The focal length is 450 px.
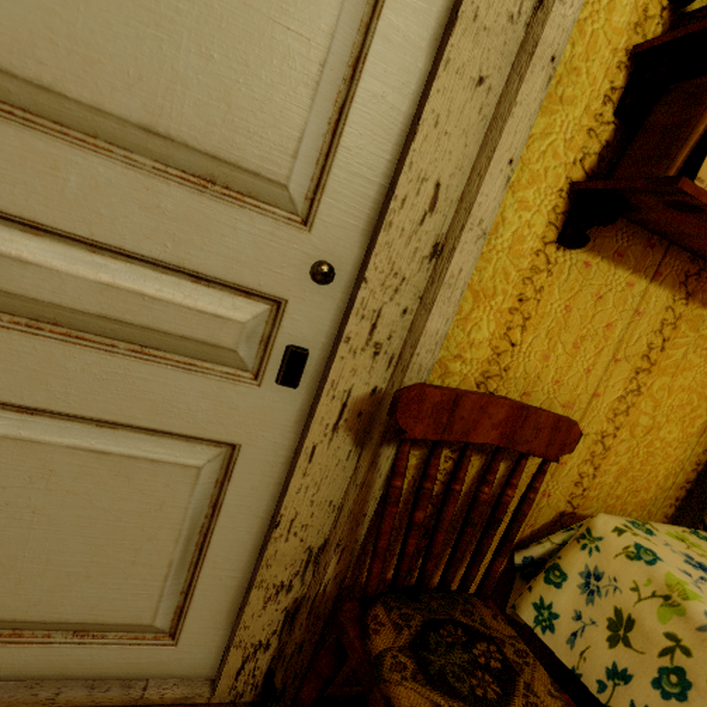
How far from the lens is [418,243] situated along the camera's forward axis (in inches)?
39.5

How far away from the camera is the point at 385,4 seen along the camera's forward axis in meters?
0.89

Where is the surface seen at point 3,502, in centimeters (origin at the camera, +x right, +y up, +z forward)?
(-76, -33, 100)

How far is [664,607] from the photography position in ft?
3.20

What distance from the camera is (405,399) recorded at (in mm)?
900

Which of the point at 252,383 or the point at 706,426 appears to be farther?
the point at 706,426

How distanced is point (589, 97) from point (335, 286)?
706mm

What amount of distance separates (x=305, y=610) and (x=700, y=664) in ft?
2.91

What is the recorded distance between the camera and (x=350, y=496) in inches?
44.6

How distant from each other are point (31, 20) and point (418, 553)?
1440 millimetres

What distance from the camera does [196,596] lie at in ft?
3.94

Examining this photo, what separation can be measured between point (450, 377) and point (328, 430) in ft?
1.10

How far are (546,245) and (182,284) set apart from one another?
2.79 feet

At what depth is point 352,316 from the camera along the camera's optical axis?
102 centimetres

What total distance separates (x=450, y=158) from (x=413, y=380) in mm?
491

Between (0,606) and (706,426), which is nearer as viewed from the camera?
(0,606)

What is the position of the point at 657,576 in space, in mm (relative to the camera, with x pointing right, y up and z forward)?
(717, -529, 1034)

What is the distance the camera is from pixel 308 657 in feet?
4.05

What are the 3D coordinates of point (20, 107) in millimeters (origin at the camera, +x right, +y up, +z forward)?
(-584, 431, 814)

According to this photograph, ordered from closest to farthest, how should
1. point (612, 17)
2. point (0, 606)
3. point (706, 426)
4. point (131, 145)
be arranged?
point (131, 145)
point (612, 17)
point (0, 606)
point (706, 426)

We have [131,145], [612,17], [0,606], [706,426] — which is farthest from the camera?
[706,426]

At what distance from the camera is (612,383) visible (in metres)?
1.29

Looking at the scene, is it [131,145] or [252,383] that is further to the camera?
[252,383]
